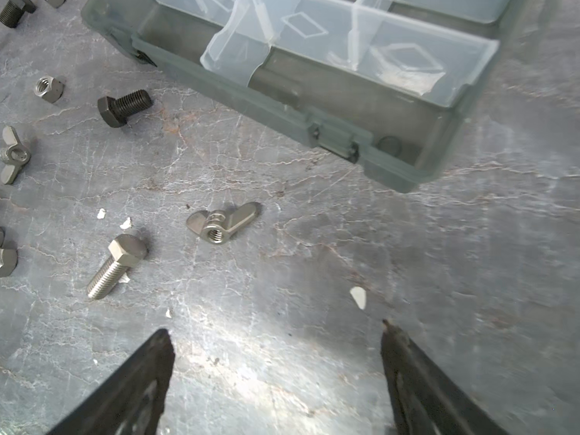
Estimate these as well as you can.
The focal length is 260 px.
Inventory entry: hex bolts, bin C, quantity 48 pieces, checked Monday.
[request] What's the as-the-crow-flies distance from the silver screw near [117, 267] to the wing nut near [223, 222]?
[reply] 9.0 centimeters
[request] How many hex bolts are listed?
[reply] 48 pieces
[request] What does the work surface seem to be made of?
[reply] It looks like worn, scratched grey metal or concrete.
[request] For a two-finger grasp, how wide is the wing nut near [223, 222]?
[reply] 2.1 centimeters
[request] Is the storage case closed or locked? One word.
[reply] Open
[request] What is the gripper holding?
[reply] The gripper isn't holding anything.
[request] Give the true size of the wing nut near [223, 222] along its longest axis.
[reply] 4.6 centimeters
